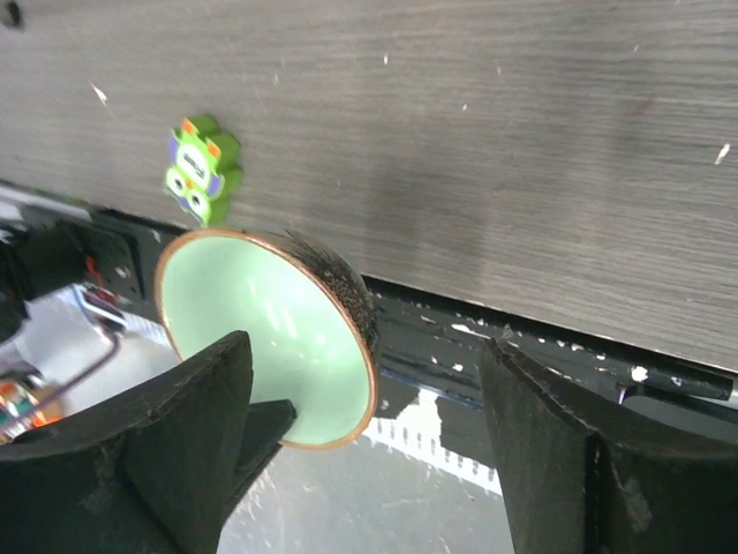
<question>Is point (439,125) nearer the camera than point (384,412), or is it the reverse?</question>
<answer>point (439,125)</answer>
<question>What's the z-distance of point (676,346) from the camera in centimetres? A rough figure will do.</question>
<answer>23 cm</answer>
<question>What's the camera's distance to point (473,247) in centimetres? A rough figure will do.</question>
<answer>27 cm</answer>
